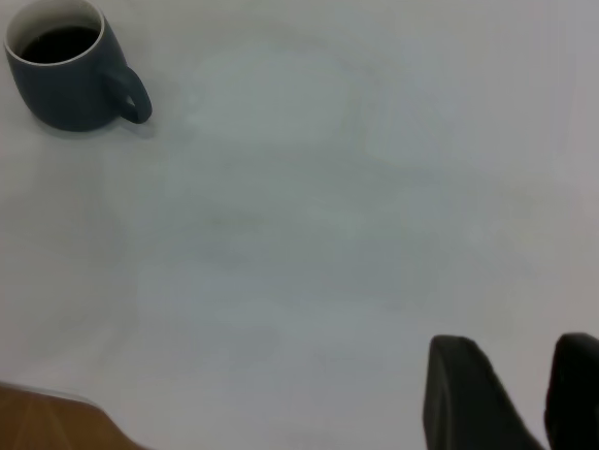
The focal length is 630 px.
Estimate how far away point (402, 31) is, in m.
0.65
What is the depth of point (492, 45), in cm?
64.1
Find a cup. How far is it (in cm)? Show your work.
Pixel: (77, 93)
Opposite edges: (23, 99), (119, 44)
Size in the image = sqrt((119 - 23)**2 + (99 - 44)**2) = 111 px
Physical size ~ 9.9 cm
Depth = focal length * physical size / size in the image = 630 * 9.9 / 111 = 56.2 cm
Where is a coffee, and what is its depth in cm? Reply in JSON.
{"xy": [57, 46], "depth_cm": 57.2}
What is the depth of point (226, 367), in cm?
46.9
